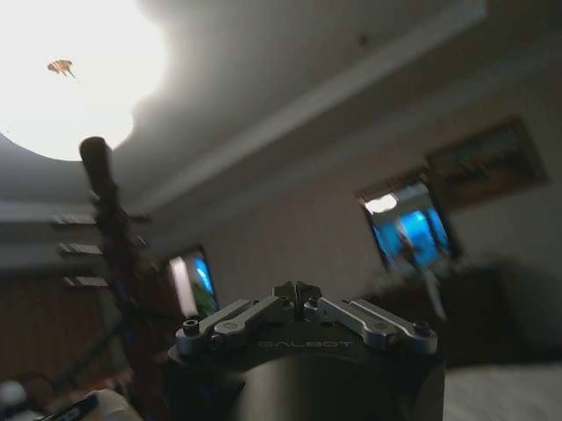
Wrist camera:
1. What's the range from the camera to the spot at pixel (183, 243)?
Approx. 5.19 metres.
2. How far does the camera sit from the spot at pixel (460, 14)?
Approx. 2.34 metres.
3. The spot at pixel (135, 95) and the spot at pixel (169, 201): which one is nearer to the camera?
The spot at pixel (135, 95).
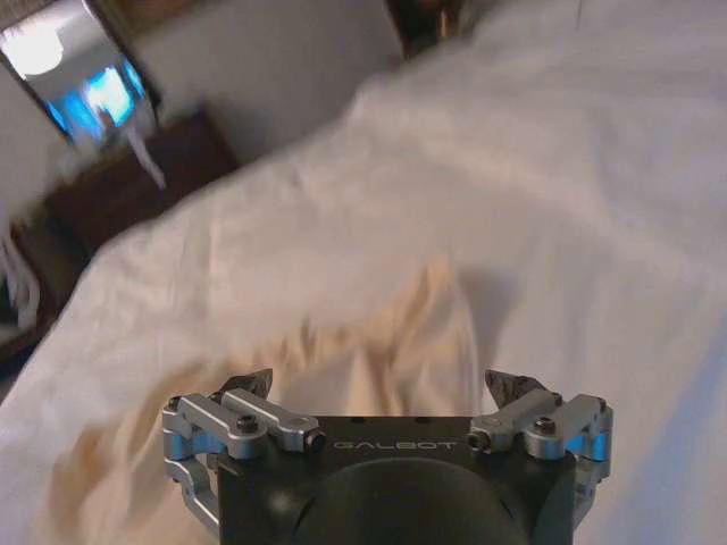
4. What's the range from the camera to the spot at pixel (619, 100)?
Approx. 0.57 metres.
5. How far does the camera sit from the spot at pixel (724, 200)?
Approx. 0.39 metres.
6. The spot at pixel (445, 74) and the spot at pixel (124, 73): which one is nearer to the camera?
The spot at pixel (445, 74).
